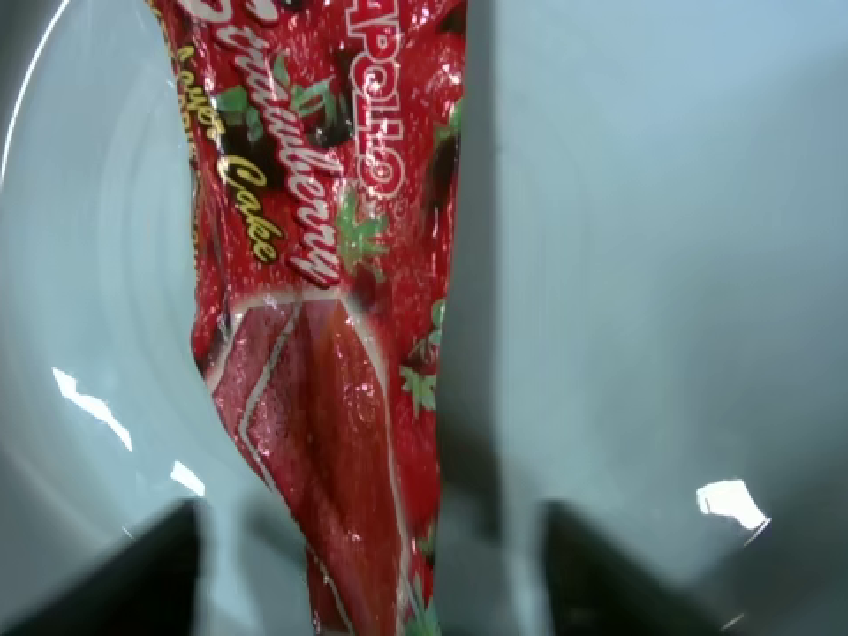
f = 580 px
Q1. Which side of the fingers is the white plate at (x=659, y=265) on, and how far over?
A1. Right: 4.9 cm.

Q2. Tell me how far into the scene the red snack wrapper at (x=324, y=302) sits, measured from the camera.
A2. 8.4 cm.

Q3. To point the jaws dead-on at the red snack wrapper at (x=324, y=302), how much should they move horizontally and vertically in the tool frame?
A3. Left: 0.7 cm; up: 3.8 cm.

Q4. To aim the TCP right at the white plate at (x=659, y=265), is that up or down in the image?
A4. Up.

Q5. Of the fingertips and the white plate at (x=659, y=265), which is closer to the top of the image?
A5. The white plate at (x=659, y=265).

